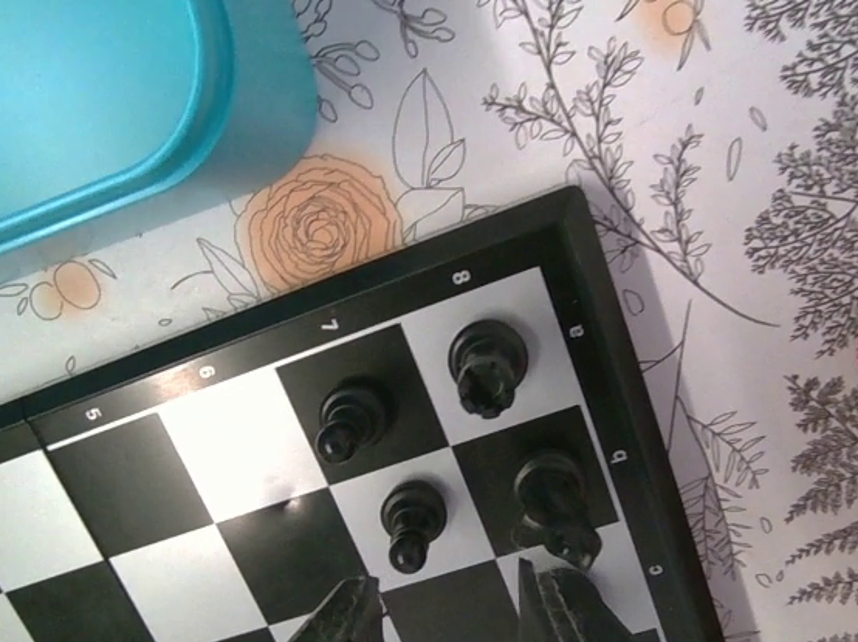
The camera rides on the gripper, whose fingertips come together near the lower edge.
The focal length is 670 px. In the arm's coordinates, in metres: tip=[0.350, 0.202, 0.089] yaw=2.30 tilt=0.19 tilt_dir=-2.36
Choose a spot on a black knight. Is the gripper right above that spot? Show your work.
Black knight: pixel (555, 503)
Where the gripper would land: (470, 454)
Offset right in the image: about 0.019 m
Offset up in the image: about -0.005 m
Image right, in the arm's axes = (cos(yaw), sin(yaw)) = (cos(2.30), sin(2.30)) = (-0.666, 0.746)
Image up, in the arm's axes = (-sin(yaw), cos(yaw)) = (-0.746, -0.666)
Move = offset right * image right + offset up * image up = 0.019 * (-0.666, 0.746) + (-0.005) * (-0.746, -0.666) = (-0.009, 0.018) m
Goal = tip + move = (0.350, 0.202) + (-0.009, 0.018) = (0.341, 0.220) m
Length of the move = sqrt((-0.009)^2 + 0.018^2) = 0.02012 m
Lined up (within 0.02 m)? 0.02012 >= 0.02, so no
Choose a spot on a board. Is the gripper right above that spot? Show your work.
Board: pixel (256, 542)
Where the gripper would land: (470, 454)
Offset right in the image: about -0.054 m
Offset up in the image: about -0.024 m
Image right, in the arm's axes = (cos(yaw), sin(yaw)) = (cos(2.30), sin(2.30)) = (-0.666, 0.746)
Image up, in the arm's axes = (-sin(yaw), cos(yaw)) = (-0.746, -0.666)
Move = offset right * image right + offset up * image up = -0.054 * (-0.666, 0.746) + (-0.024) * (-0.746, -0.666) = (0.054, -0.024) m
Goal = tip + move = (0.350, 0.202) + (0.054, -0.024) = (0.404, 0.178) m
Length of the move = sqrt(0.054^2 + (-0.024)^2) = 0.059 m
Lined up (within 0.02 m)? 0.059 >= 0.02, so no
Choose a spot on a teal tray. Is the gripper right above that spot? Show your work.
Teal tray: pixel (24, 109)
Where the gripper would land: (470, 454)
Offset right in the image: about -0.104 m
Offset up in the image: about 0.081 m
Image right, in the arm's axes = (cos(yaw), sin(yaw)) = (cos(2.30), sin(2.30)) = (-0.666, 0.746)
Image up, in the arm's axes = (-sin(yaw), cos(yaw)) = (-0.746, -0.666)
Move = offset right * image right + offset up * image up = -0.104 * (-0.666, 0.746) + 0.081 * (-0.746, -0.666) = (0.009, -0.132) m
Goal = tip + move = (0.350, 0.202) + (0.009, -0.132) = (0.359, 0.070) m
Length of the move = sqrt(0.009^2 + (-0.132)^2) = 0.132 m
Lined up (within 0.02 m)? 0.132 >= 0.02, so no
